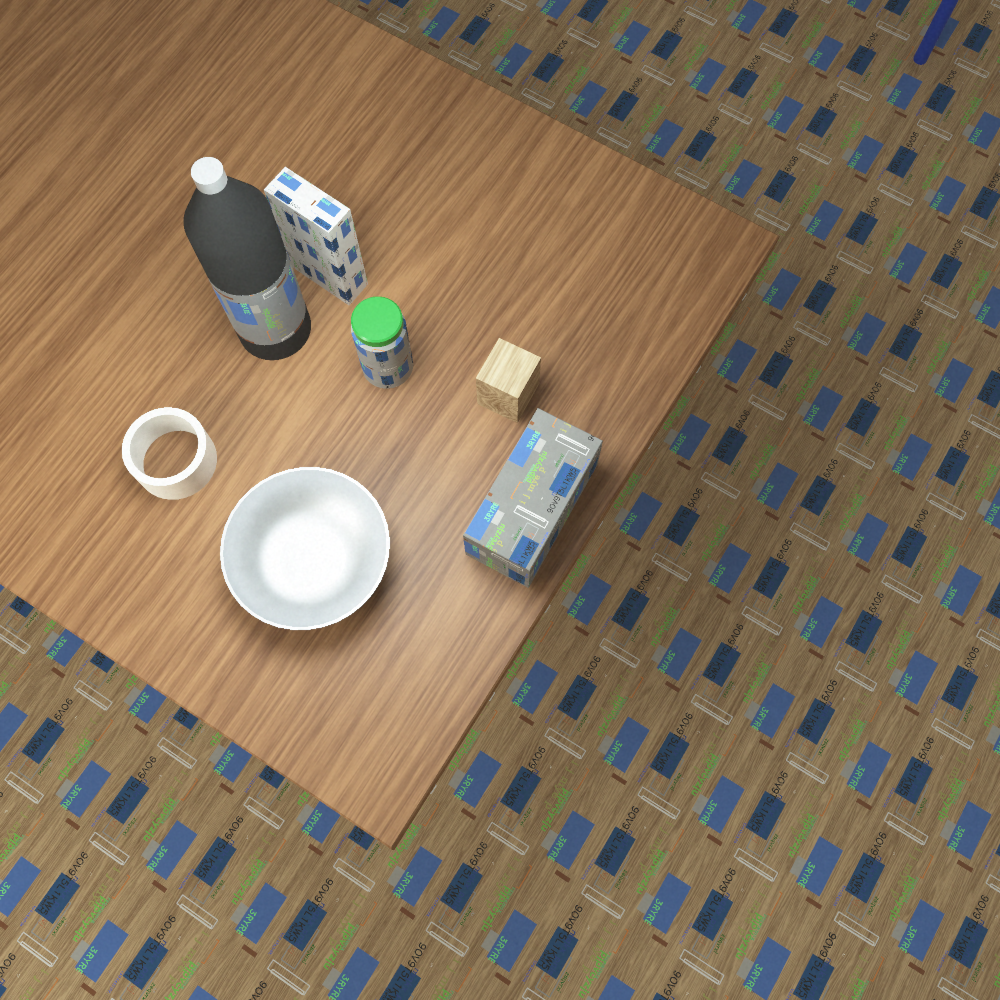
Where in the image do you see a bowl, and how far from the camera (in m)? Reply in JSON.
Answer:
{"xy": [304, 548], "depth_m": 1.215}

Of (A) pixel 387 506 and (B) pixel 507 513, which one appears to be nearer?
(B) pixel 507 513

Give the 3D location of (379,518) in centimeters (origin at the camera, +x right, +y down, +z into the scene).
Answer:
(-13.1, 2.0, 118.6)

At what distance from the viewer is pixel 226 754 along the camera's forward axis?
71.37 inches

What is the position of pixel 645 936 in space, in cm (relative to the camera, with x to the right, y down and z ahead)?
(23.0, 68.9, 172.0)

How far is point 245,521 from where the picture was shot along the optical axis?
47.12 inches

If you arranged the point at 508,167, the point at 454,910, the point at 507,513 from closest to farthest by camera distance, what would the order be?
the point at 507,513 → the point at 508,167 → the point at 454,910

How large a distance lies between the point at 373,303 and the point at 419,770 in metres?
0.501

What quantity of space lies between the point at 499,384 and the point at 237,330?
1.014 ft

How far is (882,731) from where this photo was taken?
181.8 cm

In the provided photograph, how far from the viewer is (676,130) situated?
7.215ft

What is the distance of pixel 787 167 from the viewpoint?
85.42 inches

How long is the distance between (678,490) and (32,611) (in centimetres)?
115.4

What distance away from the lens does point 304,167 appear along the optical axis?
1378 millimetres

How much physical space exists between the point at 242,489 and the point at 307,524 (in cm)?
8.9

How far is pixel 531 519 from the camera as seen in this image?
114.8 centimetres

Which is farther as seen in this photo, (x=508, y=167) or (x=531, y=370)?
(x=508, y=167)

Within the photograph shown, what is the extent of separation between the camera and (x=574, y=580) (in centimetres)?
190.4
